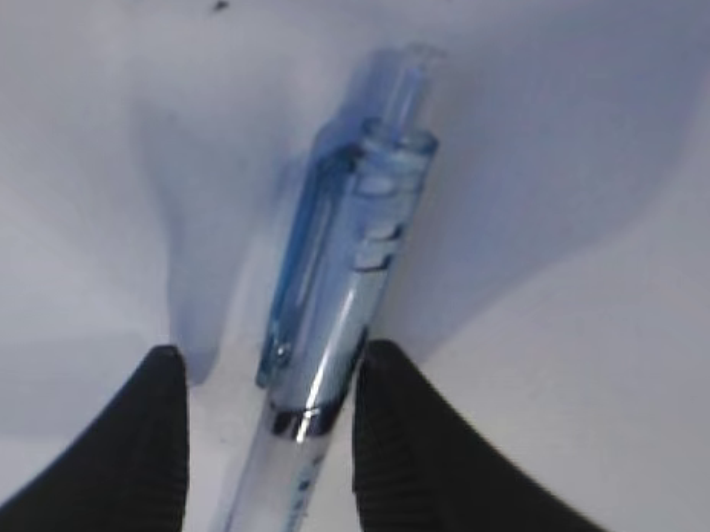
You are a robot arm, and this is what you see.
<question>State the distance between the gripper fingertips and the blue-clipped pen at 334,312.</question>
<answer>Roughly 1.9 centimeters</answer>
